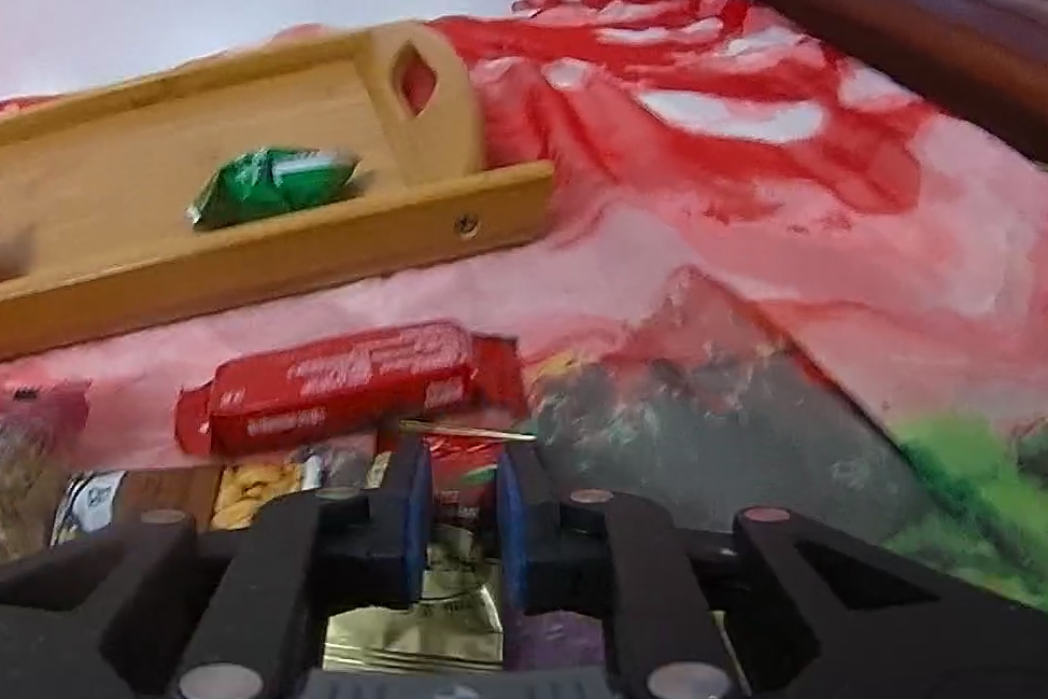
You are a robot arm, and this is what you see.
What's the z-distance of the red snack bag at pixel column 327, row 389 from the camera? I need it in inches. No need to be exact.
Around 8 in.

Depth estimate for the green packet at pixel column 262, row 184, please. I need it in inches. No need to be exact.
It's about 11 in away.

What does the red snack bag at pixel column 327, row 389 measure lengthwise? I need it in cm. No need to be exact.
Around 9 cm long.

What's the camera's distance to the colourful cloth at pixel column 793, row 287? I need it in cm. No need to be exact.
23 cm or so.

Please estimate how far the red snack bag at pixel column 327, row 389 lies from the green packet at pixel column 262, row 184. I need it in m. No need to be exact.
~0.10 m

